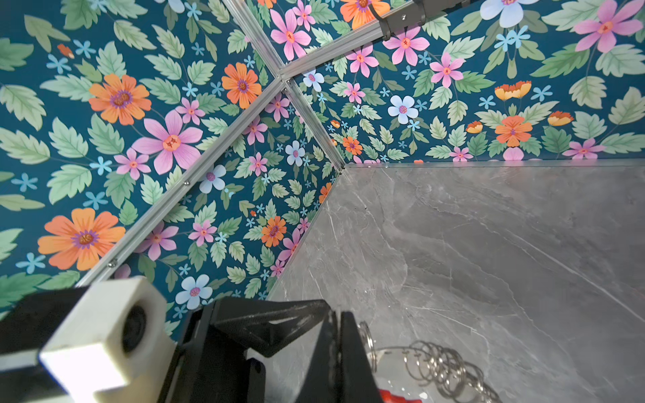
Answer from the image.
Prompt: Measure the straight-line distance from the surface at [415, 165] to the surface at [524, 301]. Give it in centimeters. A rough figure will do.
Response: ~44 centimeters

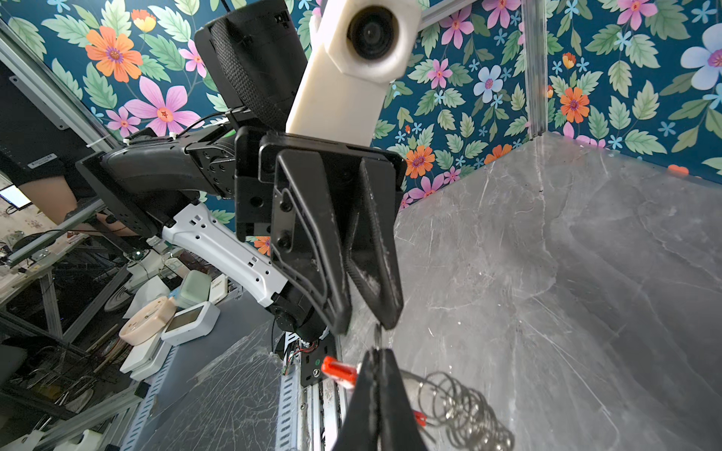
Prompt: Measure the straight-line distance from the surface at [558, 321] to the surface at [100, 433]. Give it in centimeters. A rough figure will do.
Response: ~98 centimeters

